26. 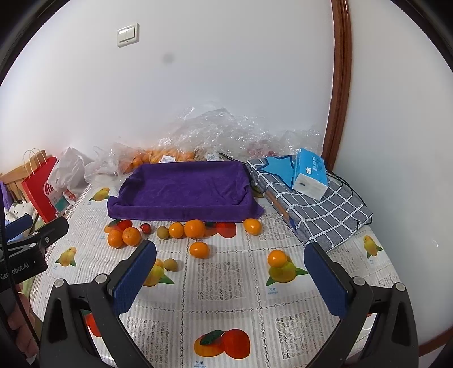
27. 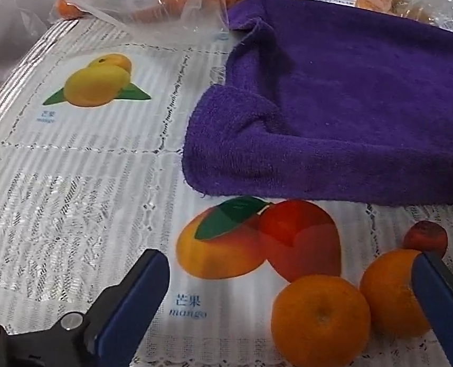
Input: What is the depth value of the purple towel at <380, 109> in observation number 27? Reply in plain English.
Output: The purple towel at <380, 109> in observation number 27 sits about 0.221 meters away.
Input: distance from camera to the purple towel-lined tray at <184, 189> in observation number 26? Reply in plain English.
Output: The depth is 0.472 meters.
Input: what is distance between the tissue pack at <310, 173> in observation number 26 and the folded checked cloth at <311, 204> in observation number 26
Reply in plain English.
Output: That's roughly 0.080 meters.
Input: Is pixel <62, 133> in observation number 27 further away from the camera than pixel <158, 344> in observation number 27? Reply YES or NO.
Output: YES
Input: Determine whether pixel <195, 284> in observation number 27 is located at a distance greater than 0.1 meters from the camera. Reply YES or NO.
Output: YES
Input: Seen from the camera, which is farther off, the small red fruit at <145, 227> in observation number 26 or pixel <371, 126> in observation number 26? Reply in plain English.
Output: It's pixel <371, 126> in observation number 26.
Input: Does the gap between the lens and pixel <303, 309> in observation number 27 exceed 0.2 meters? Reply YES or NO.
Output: NO
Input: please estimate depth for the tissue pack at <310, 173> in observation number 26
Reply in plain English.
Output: Roughly 0.408 meters.
